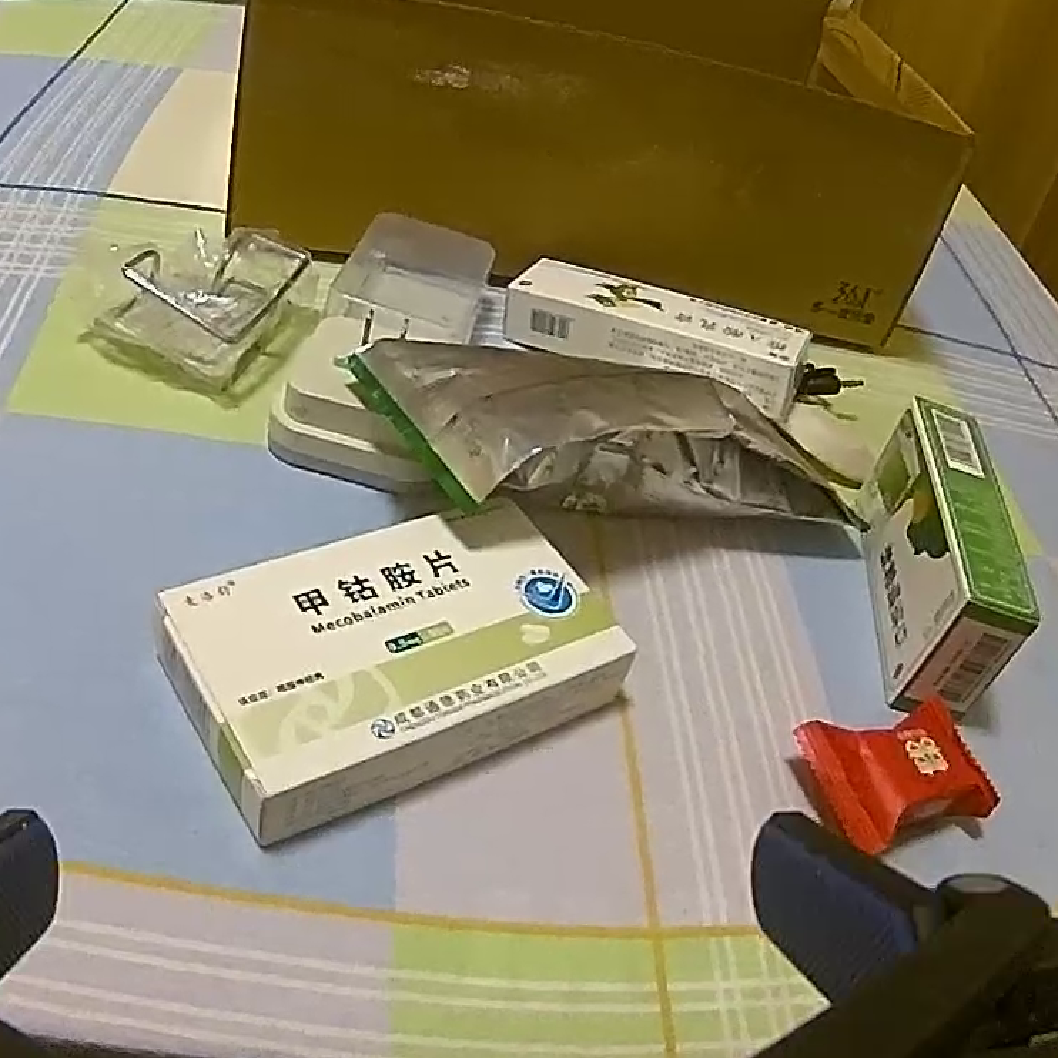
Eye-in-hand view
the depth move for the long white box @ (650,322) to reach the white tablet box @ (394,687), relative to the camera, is closer
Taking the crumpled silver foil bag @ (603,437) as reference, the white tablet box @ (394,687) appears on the left side in the photo.
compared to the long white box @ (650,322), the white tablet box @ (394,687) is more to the left in this shot.
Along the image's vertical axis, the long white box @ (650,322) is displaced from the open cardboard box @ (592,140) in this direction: down.
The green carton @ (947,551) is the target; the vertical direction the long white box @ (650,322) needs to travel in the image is down.
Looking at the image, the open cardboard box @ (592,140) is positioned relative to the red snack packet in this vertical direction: up.
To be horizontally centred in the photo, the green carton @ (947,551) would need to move left.
